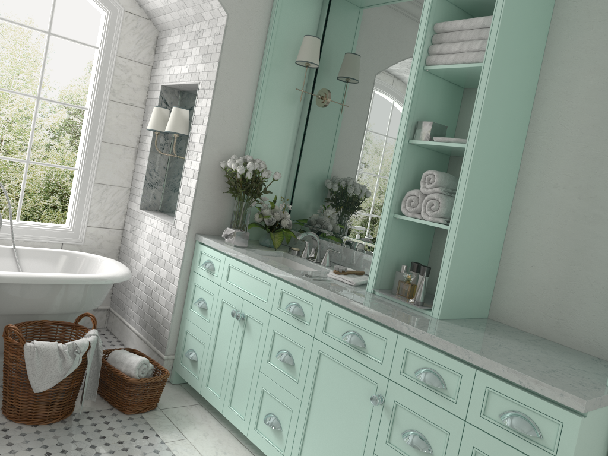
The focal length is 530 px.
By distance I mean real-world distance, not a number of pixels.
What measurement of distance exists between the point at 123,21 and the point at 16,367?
9.63 feet

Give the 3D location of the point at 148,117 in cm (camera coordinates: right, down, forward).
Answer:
(-138, -78, 467)

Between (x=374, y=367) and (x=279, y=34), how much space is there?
2634mm

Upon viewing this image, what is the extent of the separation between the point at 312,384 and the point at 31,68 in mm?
8072

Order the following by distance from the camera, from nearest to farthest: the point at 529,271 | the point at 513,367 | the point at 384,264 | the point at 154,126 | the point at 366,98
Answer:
1. the point at 513,367
2. the point at 529,271
3. the point at 384,264
4. the point at 366,98
5. the point at 154,126

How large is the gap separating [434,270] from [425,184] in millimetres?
614

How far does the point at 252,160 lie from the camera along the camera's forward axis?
3.79 m

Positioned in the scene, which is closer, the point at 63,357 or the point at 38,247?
the point at 63,357

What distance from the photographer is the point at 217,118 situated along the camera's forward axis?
3.87m

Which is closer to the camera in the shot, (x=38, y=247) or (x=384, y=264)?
(x=384, y=264)

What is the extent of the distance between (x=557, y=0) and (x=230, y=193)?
2.40 metres

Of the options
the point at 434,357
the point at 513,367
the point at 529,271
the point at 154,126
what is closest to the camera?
the point at 513,367

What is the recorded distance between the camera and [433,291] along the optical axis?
311cm

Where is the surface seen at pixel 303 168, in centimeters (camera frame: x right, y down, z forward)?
(0, -29, 418)

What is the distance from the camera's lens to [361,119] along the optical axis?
147 inches

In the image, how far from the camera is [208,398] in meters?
3.52

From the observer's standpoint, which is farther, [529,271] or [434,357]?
[529,271]

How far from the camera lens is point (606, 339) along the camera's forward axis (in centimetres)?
238

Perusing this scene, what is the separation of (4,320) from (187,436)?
1403 millimetres

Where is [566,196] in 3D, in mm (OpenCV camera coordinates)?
(1292, -44, 2588)

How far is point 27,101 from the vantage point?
28.5ft

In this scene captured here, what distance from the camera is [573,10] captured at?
2.67m

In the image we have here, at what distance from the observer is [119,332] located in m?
4.62
